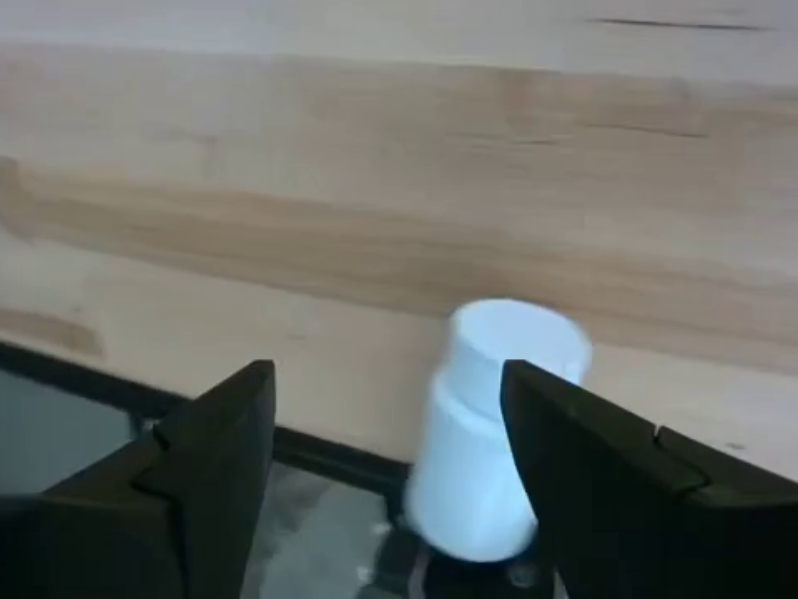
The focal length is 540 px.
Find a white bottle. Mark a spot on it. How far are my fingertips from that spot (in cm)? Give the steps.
Where the fingertips would meet: pixel (401, 389), depth ≈ 10.9 cm
White bottle: pixel (469, 509), depth ≈ 15.9 cm
Forward = object depth - fingertip depth = 15.9 - 10.9 = 5.0 cm
Right of the fingertips ≈ 2.5 cm
Down from the fingertips ≈ 4.4 cm
Straight-line distance = √(forward² + right² + down²) = √(5.0² + 2.5² + 4.4²) = 7.1 cm
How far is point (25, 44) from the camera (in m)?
0.19
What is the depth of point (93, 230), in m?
0.22
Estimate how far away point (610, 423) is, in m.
0.08
